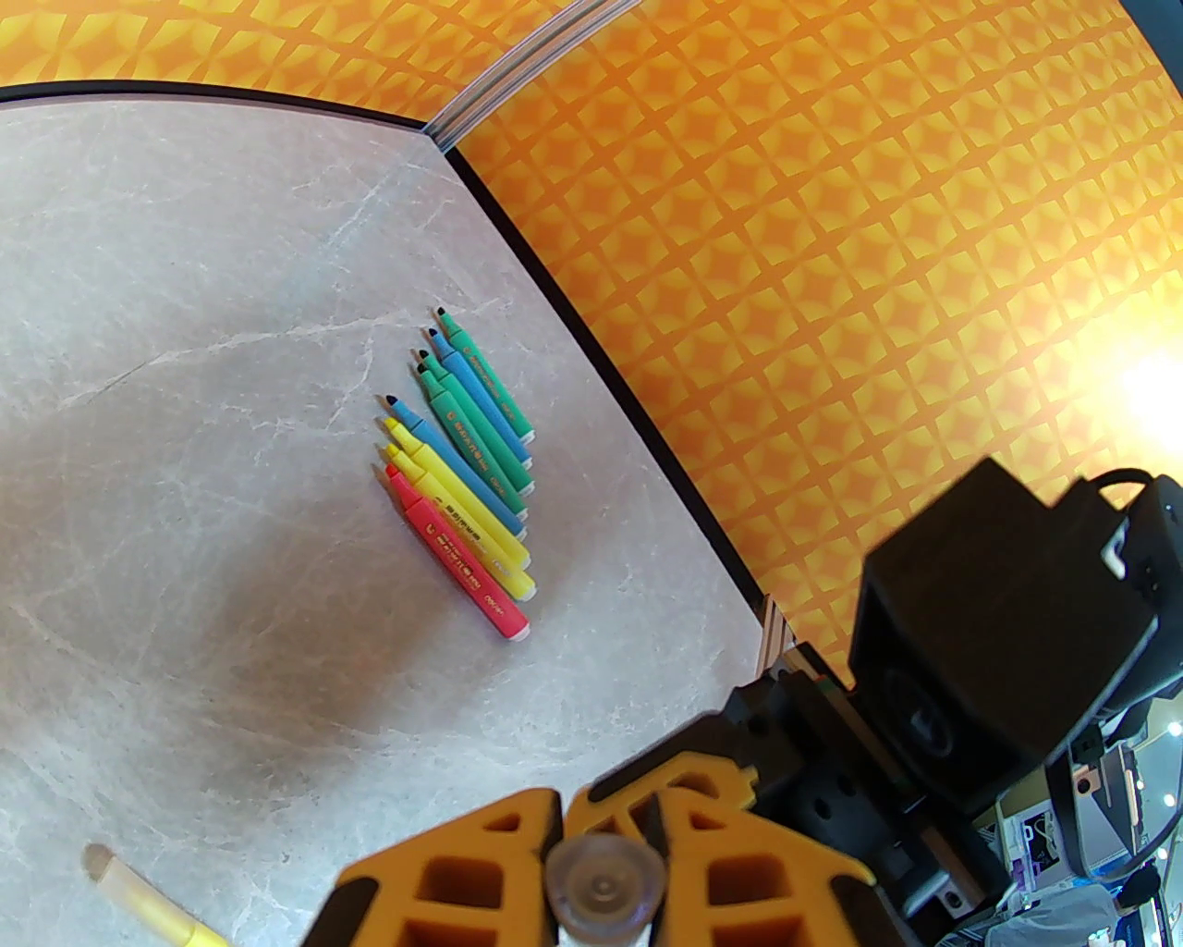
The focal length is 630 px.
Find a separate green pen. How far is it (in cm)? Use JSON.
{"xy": [494, 442], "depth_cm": 40.9}
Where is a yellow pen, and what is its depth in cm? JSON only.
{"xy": [478, 540], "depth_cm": 35.3}
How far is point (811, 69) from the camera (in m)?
0.527
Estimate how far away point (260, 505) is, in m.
0.256
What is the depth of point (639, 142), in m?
0.624
